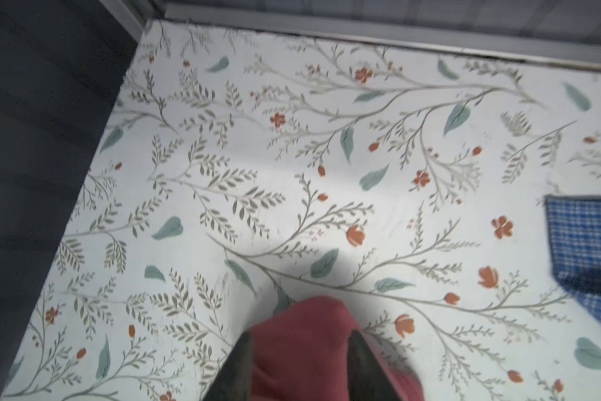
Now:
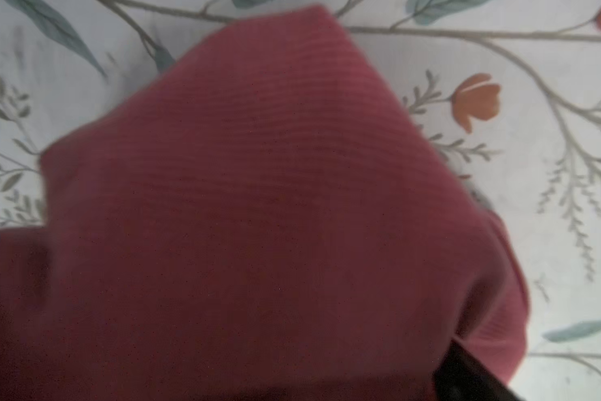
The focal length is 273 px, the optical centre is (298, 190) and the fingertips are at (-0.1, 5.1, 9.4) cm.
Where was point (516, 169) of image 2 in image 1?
[426, 357]
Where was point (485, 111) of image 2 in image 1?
[409, 329]
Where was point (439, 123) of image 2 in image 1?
[391, 332]
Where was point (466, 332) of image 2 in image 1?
out of view
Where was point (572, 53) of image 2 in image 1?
[439, 310]
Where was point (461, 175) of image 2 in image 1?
[402, 357]
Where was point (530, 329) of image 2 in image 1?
out of view
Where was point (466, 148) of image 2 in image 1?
[403, 345]
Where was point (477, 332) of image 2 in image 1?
out of view
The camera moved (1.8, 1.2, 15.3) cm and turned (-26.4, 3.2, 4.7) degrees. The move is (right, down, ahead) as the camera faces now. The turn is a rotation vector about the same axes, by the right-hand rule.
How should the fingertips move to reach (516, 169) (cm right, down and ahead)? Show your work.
Match in image 1: (426, 357)
Lens distortion: small
Without the rotation = (426, 357) rotated by (26.4, -3.2, -4.7) degrees = (398, 204)
Shift in x = 398 − 516 = -118 px
Pixels from centre = 398 − 298 = 100 px
Depth = (focal length × move right − pixels from centre × move ahead) ÷ shift = (273 × 1.8 − 100 × 15.3) ÷ (-118) = (491.4 − 1530) ÷ (-118) = -1038.6 ÷ (-118) = 8.8 cm
Right of the camera = (x − centre x) × depth ÷ focal length = (516 − 298) × 8.8 ÷ 273 = 7.0 cm
Down from the camera = (y − centre y) × depth ÷ focal length = (169 − 190) × 8.8 ÷ 273 = -0.7 cm
Offset = (right, down, depth) − fingertips = (7.0, -0.7, 8.8) − (-0.1, 5.1, 9.4) = (7.1, -5.8, -0.6) cm
Between the fingers? no
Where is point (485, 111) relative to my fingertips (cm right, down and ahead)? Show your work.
Match in image 1: (409, 329)
Lens distortion: small
Without the rotation = (409, 329) rotated by (26.4, -3.2, -4.7) degrees = (386, 184)
Shift in x = 386 − 485 = -99 px
Pixels from centre = 386 − 298 = 88 px
Depth = (focal length × move right − pixels from centre × move ahead) ÷ shift = (273 × 1.8 − 88 × 15.3) ÷ (-99) = (491.4 − 1346.4) ÷ (-99) = -855 ÷ (-99) = 8.6 cm
Right of the camera = (x − centre x) × depth ÷ focal length = (485 − 298) × 8.6 ÷ 273 = 5.9 cm
Down from the camera = (y − centre y) × depth ÷ focal length = (111 − 190) × 8.6 ÷ 273 = -2.5 cm
Offset = (right, down, depth) − fingertips = (5.9, -2.5, 8.6) − (-0.1, 5.1, 9.4) = (6.0, -7.6, -0.8) cm
Between the fingers? no
